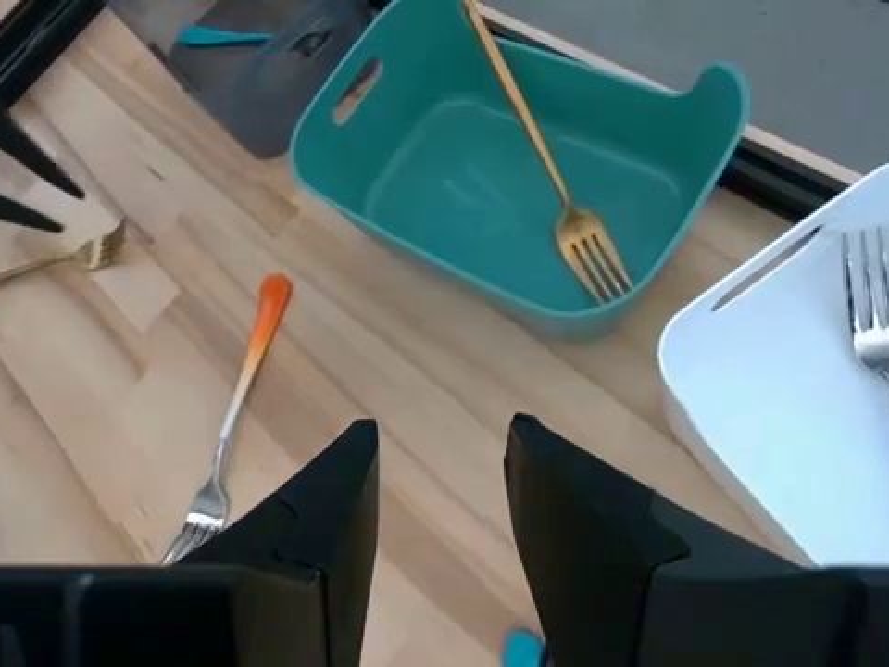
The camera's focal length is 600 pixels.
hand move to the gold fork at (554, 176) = right 3.1 inches, up 0.8 inches, forward 9.8 inches
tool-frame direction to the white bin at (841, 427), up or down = down
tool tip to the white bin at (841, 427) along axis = 5.6 inches
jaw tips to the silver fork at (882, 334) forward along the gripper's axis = 6.1 inches
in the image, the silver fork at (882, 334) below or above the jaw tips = above
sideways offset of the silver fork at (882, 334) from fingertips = right 8.2 inches
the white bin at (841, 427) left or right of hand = right
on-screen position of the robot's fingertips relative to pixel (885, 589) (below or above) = above
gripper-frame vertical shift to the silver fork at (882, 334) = down 1.4 inches
